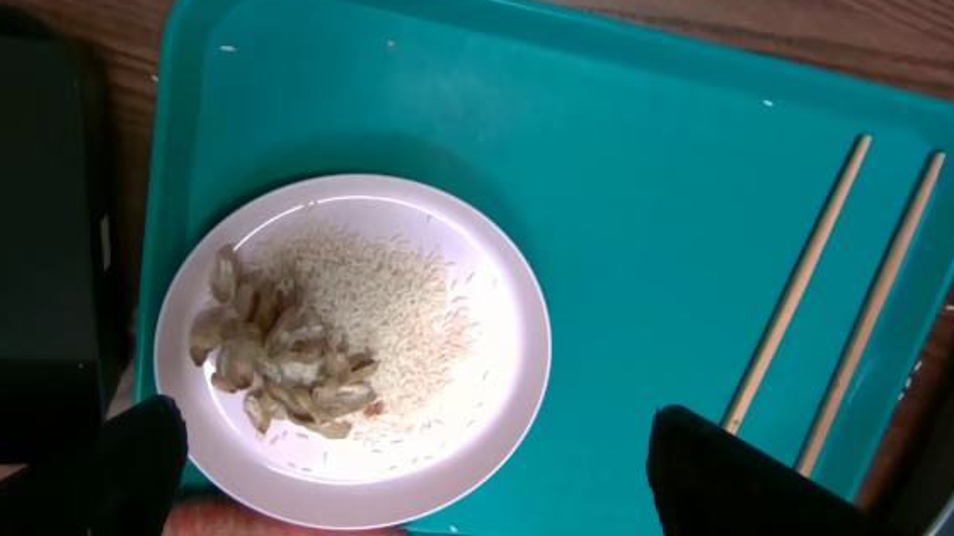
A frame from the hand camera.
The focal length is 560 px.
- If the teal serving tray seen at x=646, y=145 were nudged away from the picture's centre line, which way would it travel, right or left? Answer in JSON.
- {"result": "right"}
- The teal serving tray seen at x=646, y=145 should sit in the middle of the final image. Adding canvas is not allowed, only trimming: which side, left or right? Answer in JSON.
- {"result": "left"}
